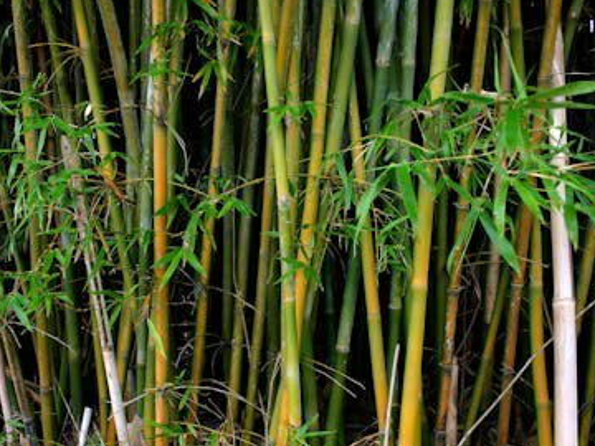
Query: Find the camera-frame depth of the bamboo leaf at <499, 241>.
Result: 201.3 cm
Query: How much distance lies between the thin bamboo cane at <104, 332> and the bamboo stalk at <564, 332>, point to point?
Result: 117.4 cm
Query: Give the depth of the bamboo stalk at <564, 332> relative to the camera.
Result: 239.1 cm
